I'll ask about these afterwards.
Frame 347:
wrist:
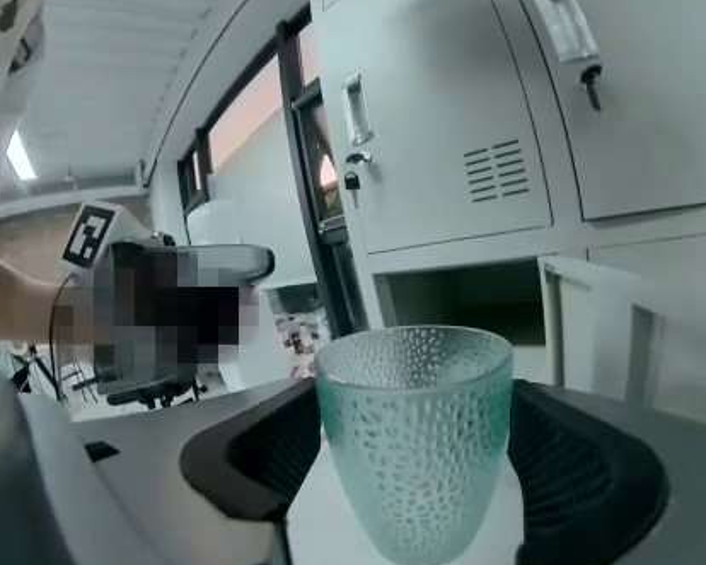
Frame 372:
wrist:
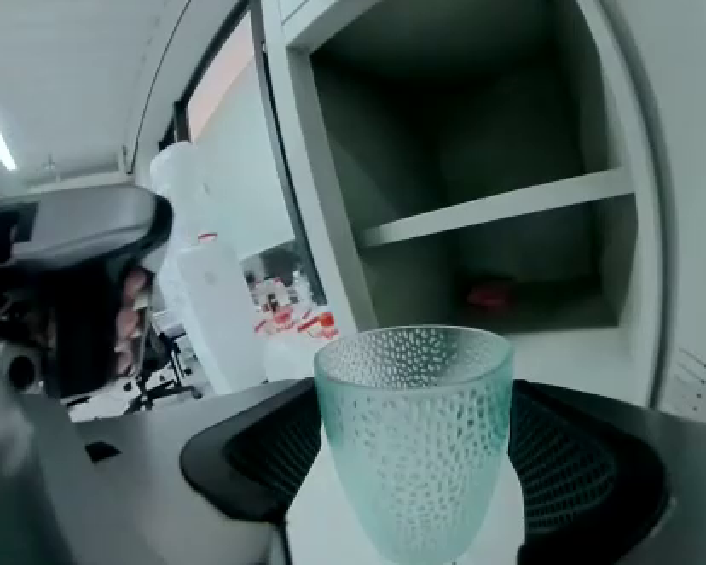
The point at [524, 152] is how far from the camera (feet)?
1.3 feet
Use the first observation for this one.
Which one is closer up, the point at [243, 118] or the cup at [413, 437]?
The cup at [413, 437]
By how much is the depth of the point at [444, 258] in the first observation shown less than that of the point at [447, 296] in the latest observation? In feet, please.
0.6 feet
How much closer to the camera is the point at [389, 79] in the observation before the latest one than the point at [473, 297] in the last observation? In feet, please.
0.7 feet
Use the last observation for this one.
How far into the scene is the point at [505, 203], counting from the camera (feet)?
0.6 feet
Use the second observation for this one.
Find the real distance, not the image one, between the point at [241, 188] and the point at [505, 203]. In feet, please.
6.3 feet
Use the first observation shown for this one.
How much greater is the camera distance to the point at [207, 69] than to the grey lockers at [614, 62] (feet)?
4.8 feet
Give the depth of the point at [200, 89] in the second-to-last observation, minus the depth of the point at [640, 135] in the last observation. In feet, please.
5.7 feet
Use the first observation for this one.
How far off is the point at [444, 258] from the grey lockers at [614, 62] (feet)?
1.0 feet
